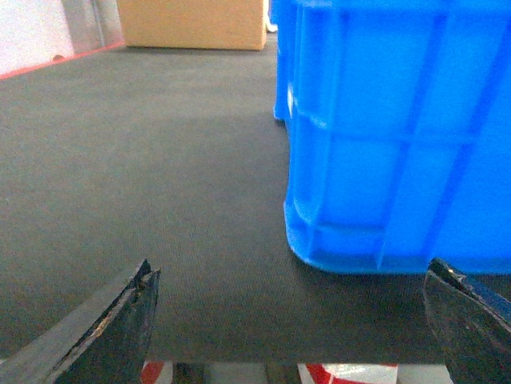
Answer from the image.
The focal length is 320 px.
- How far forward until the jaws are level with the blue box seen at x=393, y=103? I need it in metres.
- ~0.069 metres
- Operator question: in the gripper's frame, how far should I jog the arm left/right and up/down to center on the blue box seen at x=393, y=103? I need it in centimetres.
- Right 4.9 centimetres, up 3.5 centimetres
